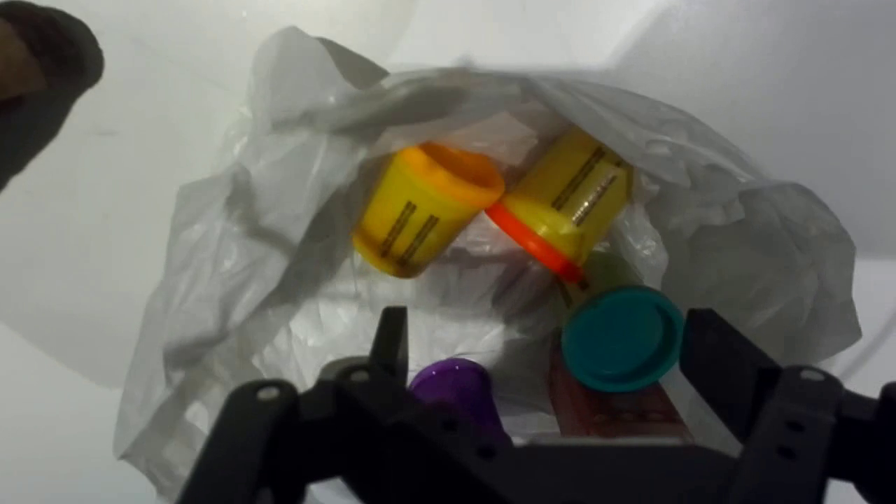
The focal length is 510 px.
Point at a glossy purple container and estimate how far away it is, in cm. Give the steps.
Position in the image: (455, 383)
Endpoints: (428, 365), (502, 423)
Size in the image = sqrt((502 - 428)^2 + (423 - 365)^2) = 94 px
Real size ≈ 4.9 cm
Distance from the camera = focal length * real size / size in the image = 510 * 4.9 / 94 = 26.6 cm
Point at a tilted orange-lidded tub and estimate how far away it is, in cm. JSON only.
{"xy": [400, 220], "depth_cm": 20.5}
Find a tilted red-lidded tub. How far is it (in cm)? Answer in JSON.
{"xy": [570, 192], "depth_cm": 20.3}
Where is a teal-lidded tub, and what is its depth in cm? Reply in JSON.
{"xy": [622, 341], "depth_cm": 22.2}
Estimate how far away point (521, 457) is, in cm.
8.4
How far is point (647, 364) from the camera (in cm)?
22.7
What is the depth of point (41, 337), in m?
0.271
